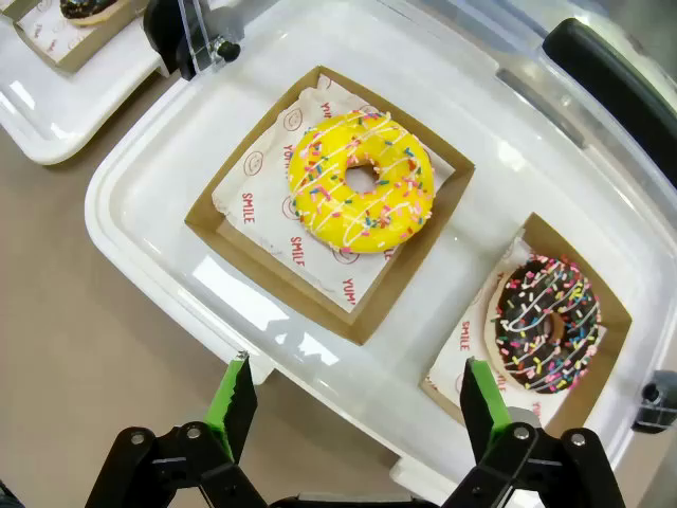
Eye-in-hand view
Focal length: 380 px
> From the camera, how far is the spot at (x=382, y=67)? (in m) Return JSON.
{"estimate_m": 0.282}
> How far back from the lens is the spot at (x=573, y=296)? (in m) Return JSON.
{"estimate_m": 0.228}
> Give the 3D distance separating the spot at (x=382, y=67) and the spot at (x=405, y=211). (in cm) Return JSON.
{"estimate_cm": 13.8}
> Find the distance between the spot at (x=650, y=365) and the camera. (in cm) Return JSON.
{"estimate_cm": 25.4}
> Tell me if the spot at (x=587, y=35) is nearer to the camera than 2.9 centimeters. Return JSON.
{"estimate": false}
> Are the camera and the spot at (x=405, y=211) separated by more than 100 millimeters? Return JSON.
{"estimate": true}
